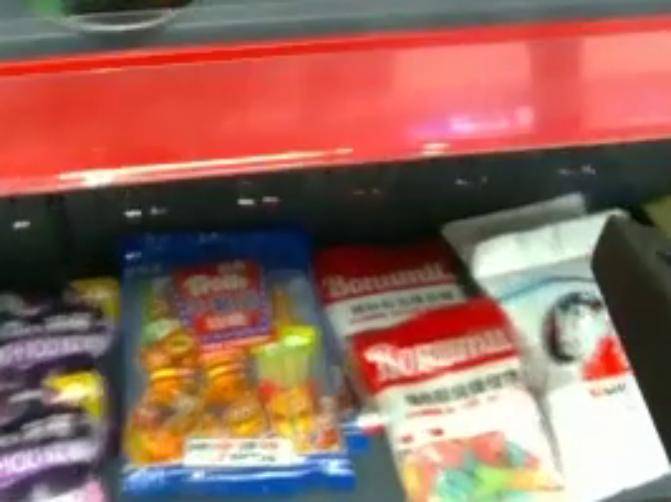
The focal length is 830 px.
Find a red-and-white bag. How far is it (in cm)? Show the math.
Pixel: (450, 379)
Edges: (392, 447), (536, 401)
Span in pixels = √((536 - 392)² + (447 - 401)²) = 151 px
True span ≈ 11.2 cm
Distance from the camera = focal length · true span / span in pixels = 830 · 11.2 / 151 = 61.6 cm
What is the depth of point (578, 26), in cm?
25.2
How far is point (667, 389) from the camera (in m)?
0.11
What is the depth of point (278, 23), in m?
0.24
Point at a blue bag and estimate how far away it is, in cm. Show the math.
Pixel: (223, 356)
Edges: (123, 366), (335, 360)
Span in pixels = √((335 - 123)² + (366 - 360)²) = 212 px
True span ≈ 15.9 cm
Distance from the camera = focal length · true span / span in pixels = 830 · 15.9 / 212 = 62.2 cm
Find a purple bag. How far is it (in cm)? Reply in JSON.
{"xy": [34, 440], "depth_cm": 58.8}
